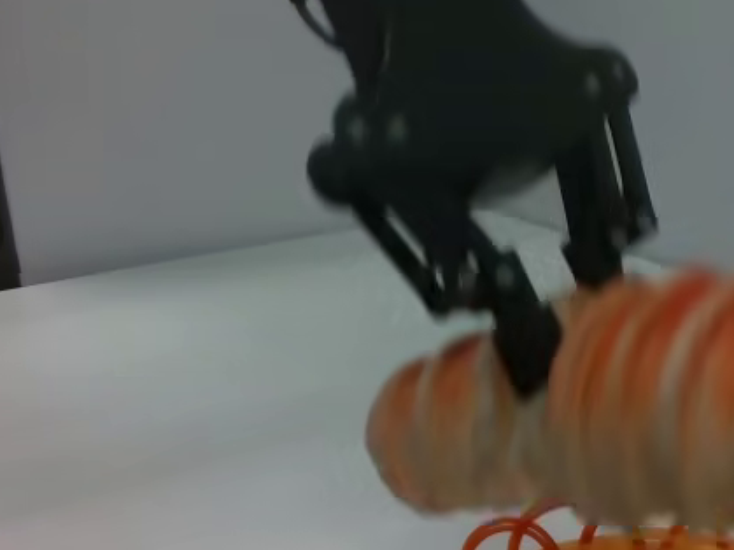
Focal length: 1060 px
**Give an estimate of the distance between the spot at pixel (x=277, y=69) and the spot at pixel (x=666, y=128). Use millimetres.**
332

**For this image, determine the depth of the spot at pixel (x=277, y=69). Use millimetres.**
886

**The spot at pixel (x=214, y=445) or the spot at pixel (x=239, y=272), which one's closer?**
spot at pixel (x=214, y=445)

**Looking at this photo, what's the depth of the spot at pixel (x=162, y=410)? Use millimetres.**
563

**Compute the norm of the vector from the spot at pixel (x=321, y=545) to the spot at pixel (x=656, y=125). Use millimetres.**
443

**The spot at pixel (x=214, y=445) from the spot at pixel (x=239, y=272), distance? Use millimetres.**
323

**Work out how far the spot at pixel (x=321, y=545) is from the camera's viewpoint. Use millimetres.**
414

